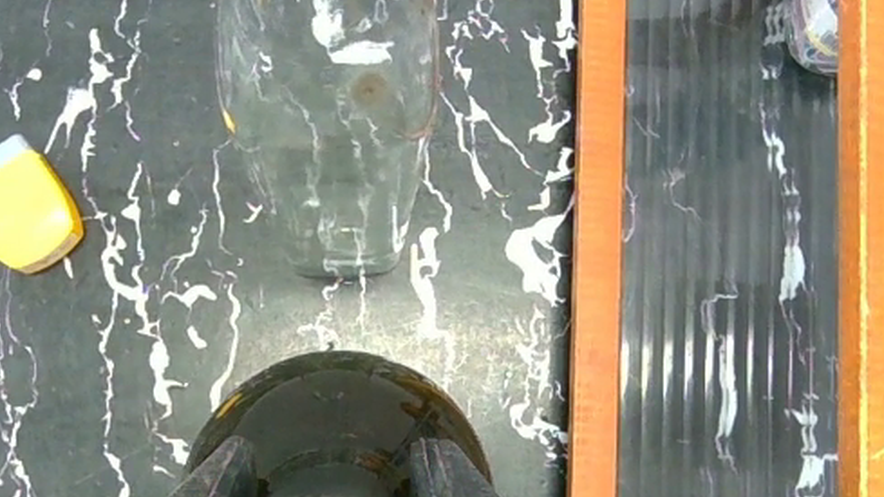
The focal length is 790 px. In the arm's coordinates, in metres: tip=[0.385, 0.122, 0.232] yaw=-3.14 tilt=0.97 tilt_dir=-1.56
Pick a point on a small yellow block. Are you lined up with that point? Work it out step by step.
Small yellow block: at (9, 197)
Spot straight below the gripper: (339, 456)
Offset right in the picture ≈ -0.157 m
Offset up in the picture ≈ 0.111 m
Picture right, in the arm's axes = (cos(yaw), sin(yaw)) = (cos(-3.14), sin(-3.14)) = (-1.000, -0.002)
Picture up, in the arm's axes = (-sin(yaw), cos(yaw)) = (0.002, -1.000)
Move = offset right × picture right + offset up × picture up = -0.157 × (-1.000, -0.002) + 0.111 × (0.002, -1.000) = (0.157, -0.111) m
Target = tip + move = (0.385, 0.122) + (0.157, -0.111) = (0.542, 0.011) m
Distance to move = √(0.157² + (-0.111)²) = 0.192 m
Lined up (within 0.02 m)? 0.192 ≥ 0.02, so no
